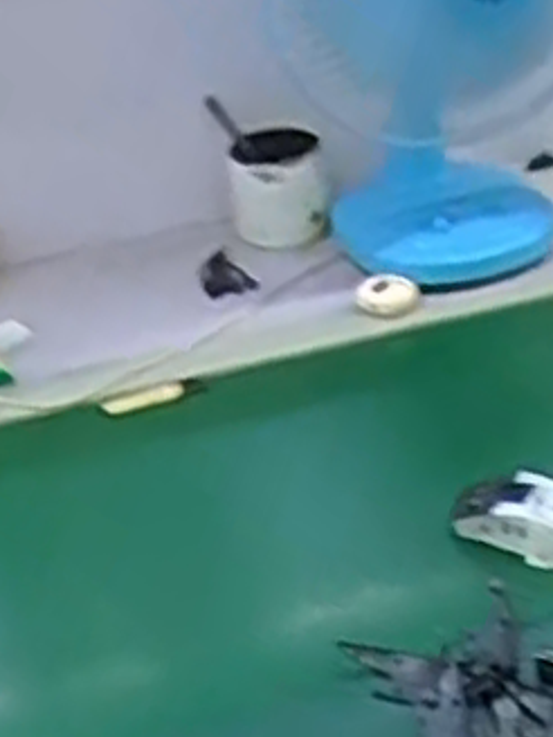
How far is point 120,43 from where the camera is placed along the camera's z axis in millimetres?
1366

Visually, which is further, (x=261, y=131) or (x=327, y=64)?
(x=261, y=131)

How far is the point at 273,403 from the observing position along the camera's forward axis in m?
1.137

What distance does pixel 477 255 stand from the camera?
1.311 m

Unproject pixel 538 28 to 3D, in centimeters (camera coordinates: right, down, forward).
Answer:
(22.6, -29.2, 119.4)

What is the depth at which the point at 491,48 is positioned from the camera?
3.963 feet

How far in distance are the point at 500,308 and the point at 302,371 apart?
225 mm

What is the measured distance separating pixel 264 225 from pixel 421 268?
0.545 ft

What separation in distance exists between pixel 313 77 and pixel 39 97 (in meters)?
0.351

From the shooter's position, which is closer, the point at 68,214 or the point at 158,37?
the point at 158,37

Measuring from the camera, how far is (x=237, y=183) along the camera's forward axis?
53.49 inches

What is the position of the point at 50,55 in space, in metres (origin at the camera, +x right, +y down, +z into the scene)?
(-0.218, -0.303, 1.400)

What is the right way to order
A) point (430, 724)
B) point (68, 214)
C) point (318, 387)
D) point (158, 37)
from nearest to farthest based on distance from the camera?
point (430, 724)
point (318, 387)
point (158, 37)
point (68, 214)

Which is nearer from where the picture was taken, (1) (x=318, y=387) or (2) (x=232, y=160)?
(1) (x=318, y=387)

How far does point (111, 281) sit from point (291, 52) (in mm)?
263

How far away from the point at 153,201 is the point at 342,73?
0.314 meters

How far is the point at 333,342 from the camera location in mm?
1225

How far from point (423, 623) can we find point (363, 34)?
526mm

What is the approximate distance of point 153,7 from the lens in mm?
1323

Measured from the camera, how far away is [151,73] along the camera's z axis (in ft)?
4.505

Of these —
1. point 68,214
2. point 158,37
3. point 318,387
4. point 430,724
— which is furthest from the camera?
point 68,214

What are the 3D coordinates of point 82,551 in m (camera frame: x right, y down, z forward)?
(-0.150, 0.143, 1.071)

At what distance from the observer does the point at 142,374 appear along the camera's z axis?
1199 mm
